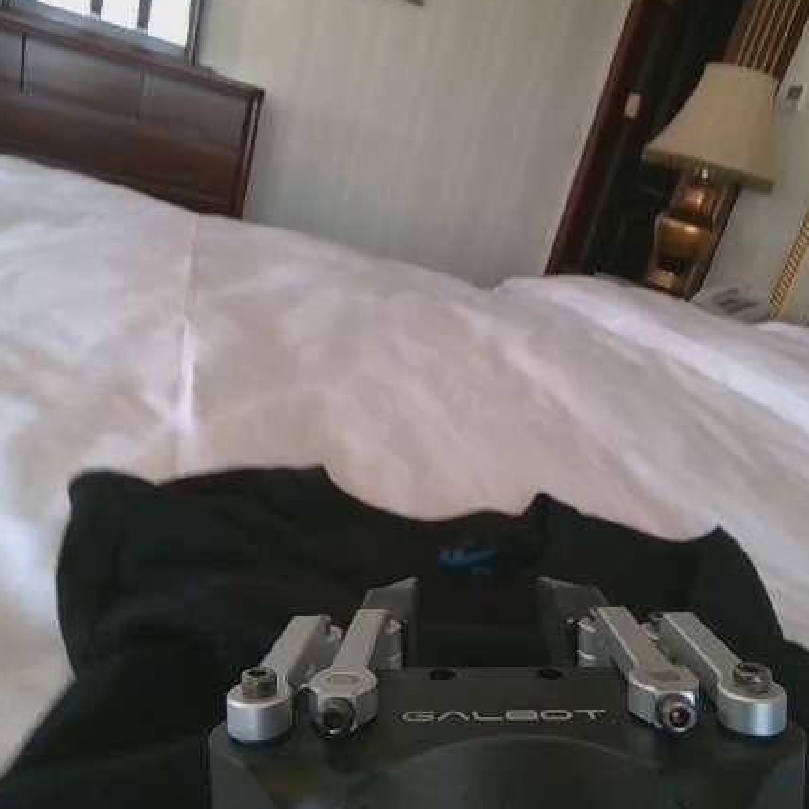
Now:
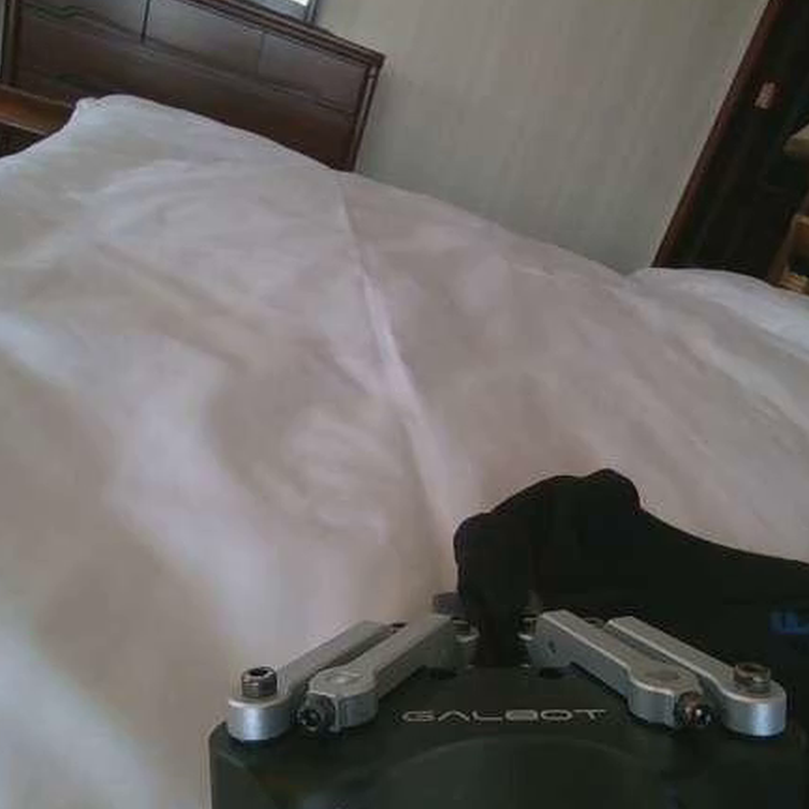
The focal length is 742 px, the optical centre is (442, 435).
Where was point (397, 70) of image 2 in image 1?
[280, 101]
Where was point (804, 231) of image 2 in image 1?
[667, 231]
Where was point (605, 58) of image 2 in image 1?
[481, 79]
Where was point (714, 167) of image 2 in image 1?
[593, 175]
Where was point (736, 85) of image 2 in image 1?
[605, 98]
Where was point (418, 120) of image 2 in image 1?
[307, 148]
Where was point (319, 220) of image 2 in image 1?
[161, 271]
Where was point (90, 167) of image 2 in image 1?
out of view
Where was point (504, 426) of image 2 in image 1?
[270, 435]
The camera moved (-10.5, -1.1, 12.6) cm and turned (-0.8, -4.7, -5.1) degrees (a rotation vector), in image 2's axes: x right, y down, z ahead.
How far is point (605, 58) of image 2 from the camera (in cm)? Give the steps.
Same point in image 1: (481, 79)
Lens distortion: small
Corrected for the turn = (481, 79) rotated by (0.8, 4.7, 5.1) degrees = (575, 70)
Parallax in x = 575 - 605 = -30 px
Pixels from centre = 575 - 442 = 133 px
Depth = (focal length × move right - pixels from centre × move ahead) / parallax = (742 × (-10.5) - 133 × 12.6) / (-30) = (-7791 - 1675.8) / (-30) = -9466.8 / (-30) = 315.6 cm
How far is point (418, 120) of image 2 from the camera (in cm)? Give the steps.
Same point in image 1: (307, 148)
Lens distortion: small
Corrected for the turn = (307, 148) rotated by (0.8, 4.7, 5.1) degrees = (395, 131)
Parallax in x = 395 - 418 = -23 px
Pixels from centre = 395 - 442 = -47 px
Depth = (focal length × move right - pixels from centre × move ahead) / parallax = (742 × (-10.5) - (-47) × 12.6) / (-23) = (-7791 - (-592.2)) / (-23) = -7198.8 / (-23) = 313.0 cm
